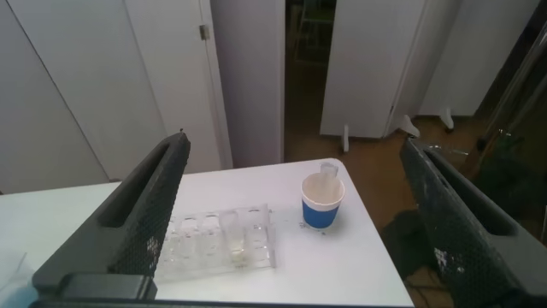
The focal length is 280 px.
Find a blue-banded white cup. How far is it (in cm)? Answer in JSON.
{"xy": [323, 189], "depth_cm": 48.9}
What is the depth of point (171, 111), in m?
1.255
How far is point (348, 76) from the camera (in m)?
1.487
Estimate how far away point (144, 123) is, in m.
1.349
